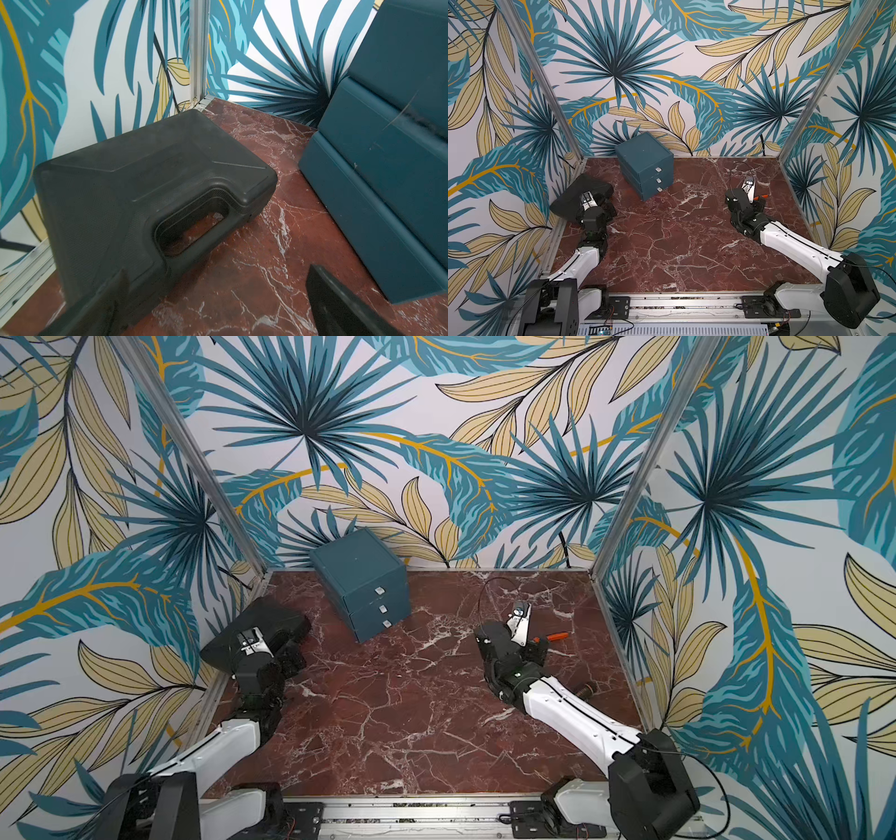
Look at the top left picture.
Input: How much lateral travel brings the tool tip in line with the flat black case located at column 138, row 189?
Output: 85 mm left
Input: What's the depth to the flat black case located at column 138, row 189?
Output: About 201 mm
